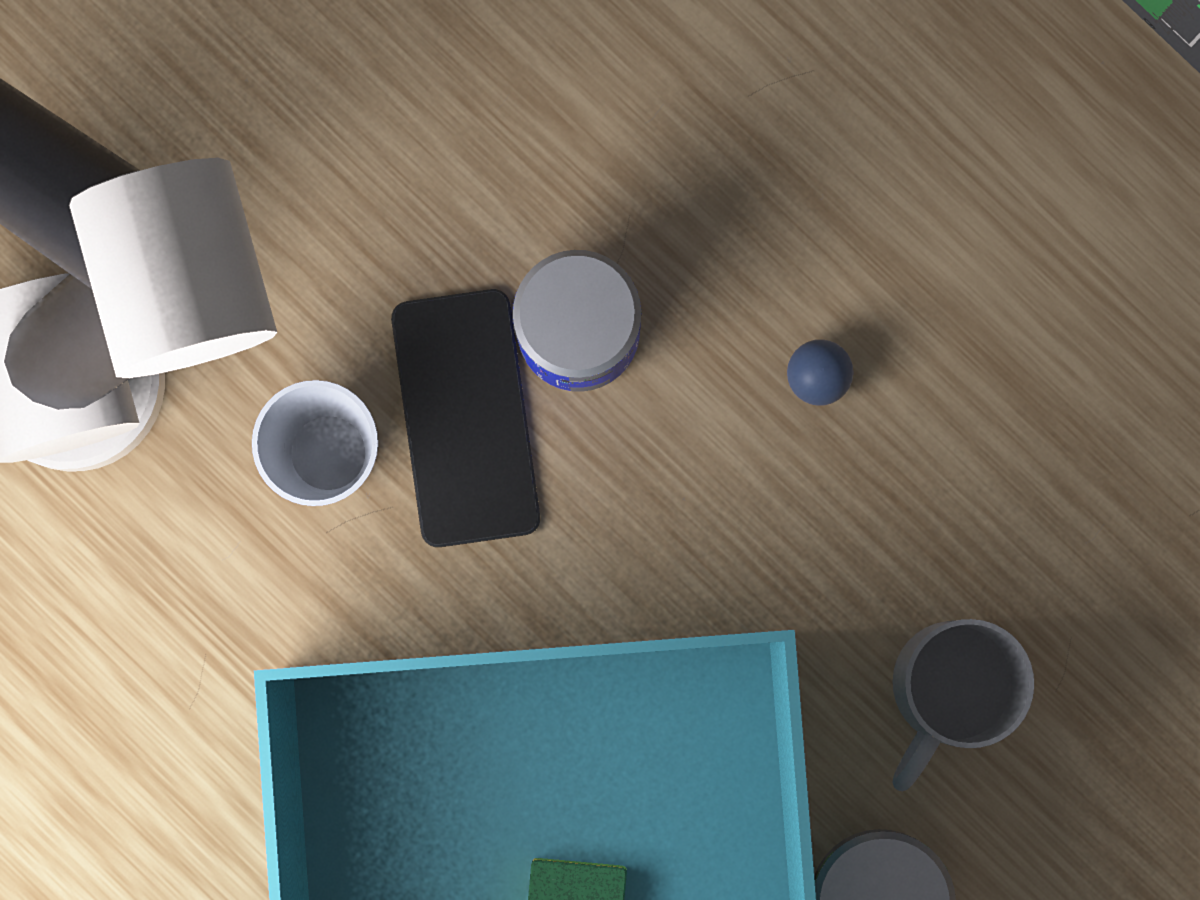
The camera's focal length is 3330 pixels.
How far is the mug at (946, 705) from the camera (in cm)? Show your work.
Physical size ~ 7.8 cm
Endpoints: (897, 705), (1030, 705)
Size in pixels = 1030 - 897 = 133 px
Depth = focal length * physical size / size in pixels = 3330 * 7.8 / 133 = 195.3 cm
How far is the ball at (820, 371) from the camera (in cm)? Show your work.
Physical size ~ 3.9 cm
Endpoints: (820, 339), (820, 405)
Size in pixels = 405 - 339 = 66 px
Depth = focal length * physical size / size in pixels = 3330 * 3.9 / 66 = 196.8 cm
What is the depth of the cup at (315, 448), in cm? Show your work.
Physical size ~ 7.2 cm
Endpoints: (315, 381), (315, 505)
Size in pixels = 505 - 381 = 124 px
Depth = focal length * physical size / size in pixels = 3330 * 7.2 / 124 = 193.4 cm
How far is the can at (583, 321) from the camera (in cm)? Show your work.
Physical size ~ 7.3 cm
Endpoints: (513, 321), (640, 321)
Size in pixels = 640 - 513 = 127 px
Depth = focal length * physical size / size in pixels = 3330 * 7.3 / 127 = 191.4 cm
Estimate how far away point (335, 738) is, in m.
2.006
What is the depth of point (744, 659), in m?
2.009
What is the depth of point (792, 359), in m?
1.996
